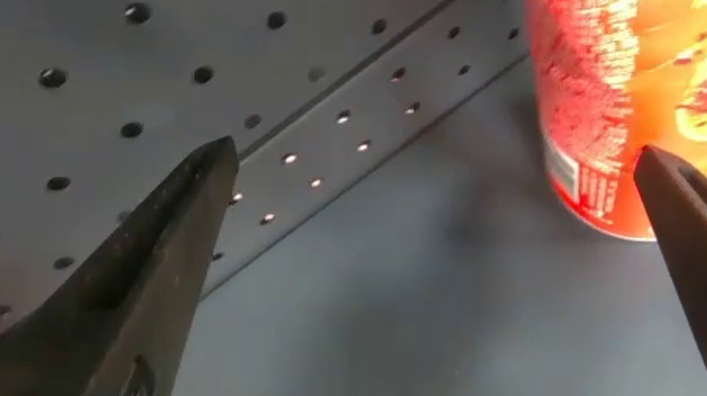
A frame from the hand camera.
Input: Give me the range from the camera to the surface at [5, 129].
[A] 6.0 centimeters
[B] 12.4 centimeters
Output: [B] 12.4 centimeters
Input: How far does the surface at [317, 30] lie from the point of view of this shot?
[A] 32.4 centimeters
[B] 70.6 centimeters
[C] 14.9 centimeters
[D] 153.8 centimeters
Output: [C] 14.9 centimeters
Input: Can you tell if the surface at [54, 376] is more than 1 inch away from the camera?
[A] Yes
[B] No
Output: [A] Yes
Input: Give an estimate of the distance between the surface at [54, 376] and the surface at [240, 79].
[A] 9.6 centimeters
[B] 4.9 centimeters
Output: [A] 9.6 centimeters
